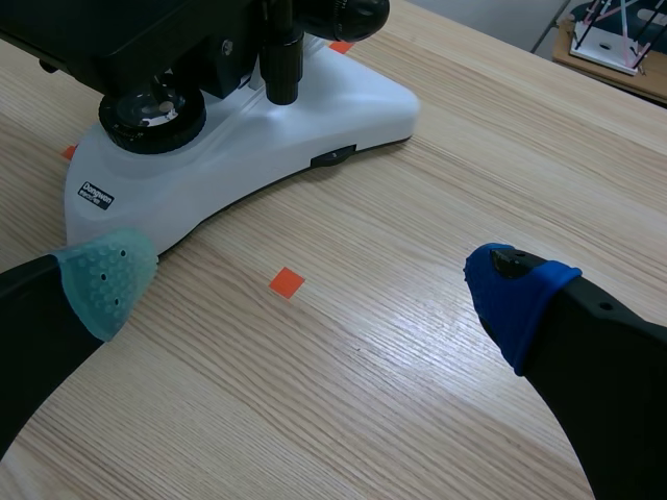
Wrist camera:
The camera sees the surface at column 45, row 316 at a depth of 9 cm.
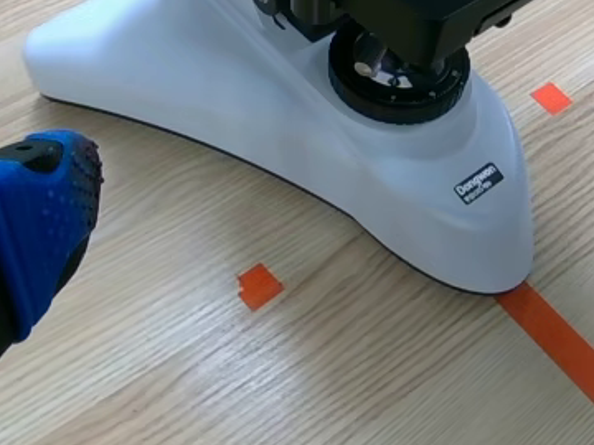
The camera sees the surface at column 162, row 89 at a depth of 33 cm.
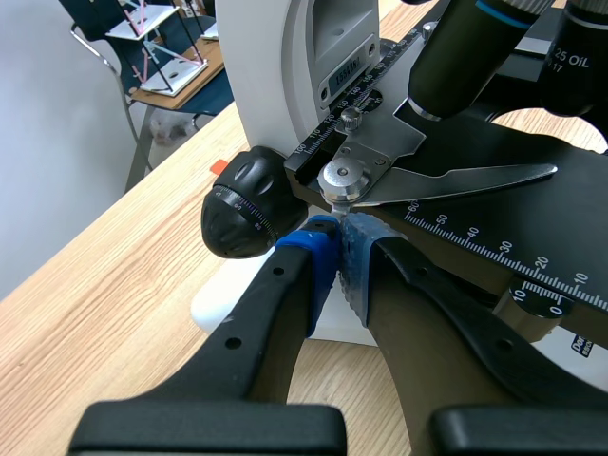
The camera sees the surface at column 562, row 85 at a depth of 12 cm.
